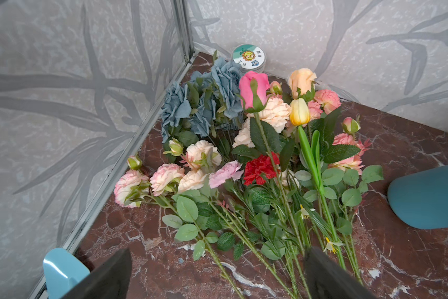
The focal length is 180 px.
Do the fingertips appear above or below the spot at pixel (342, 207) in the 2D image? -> The fingertips appear below the spot at pixel (342, 207) in the 2D image.
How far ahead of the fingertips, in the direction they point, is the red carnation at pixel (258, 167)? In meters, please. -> Around 0.189 m to go.
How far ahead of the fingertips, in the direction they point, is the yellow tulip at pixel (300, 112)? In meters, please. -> Around 0.241 m to go.
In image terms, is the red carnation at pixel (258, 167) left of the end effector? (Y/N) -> N
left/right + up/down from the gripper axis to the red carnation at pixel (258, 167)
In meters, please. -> Move the gripper 0.067 m right and 0.057 m down.
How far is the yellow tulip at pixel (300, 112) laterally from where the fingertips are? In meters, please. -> Estimate: 0.143 m right.
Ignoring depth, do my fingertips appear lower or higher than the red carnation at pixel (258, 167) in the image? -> In the image, the fingertips appear lower than the red carnation at pixel (258, 167).
